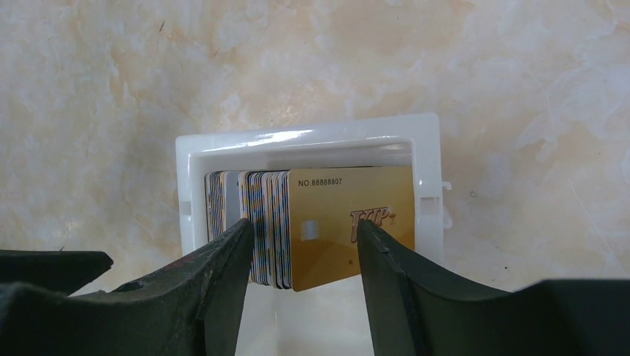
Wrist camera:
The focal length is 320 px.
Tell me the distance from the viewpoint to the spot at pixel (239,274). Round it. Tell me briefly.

The camera is separated from the spot at pixel (239,274) by 12 cm.

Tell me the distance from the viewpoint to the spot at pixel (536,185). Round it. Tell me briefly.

The camera is separated from the spot at pixel (536,185) by 18 cm.

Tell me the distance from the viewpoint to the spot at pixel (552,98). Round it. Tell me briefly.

The camera is separated from the spot at pixel (552,98) by 17 cm.

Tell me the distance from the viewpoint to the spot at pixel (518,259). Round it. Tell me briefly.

The camera is separated from the spot at pixel (518,259) by 18 cm.

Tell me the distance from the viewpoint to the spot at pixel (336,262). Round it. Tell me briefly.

The camera is separated from the spot at pixel (336,262) by 15 cm.

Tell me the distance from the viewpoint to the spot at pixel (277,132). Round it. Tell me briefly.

The camera is separated from the spot at pixel (277,132) by 14 cm.

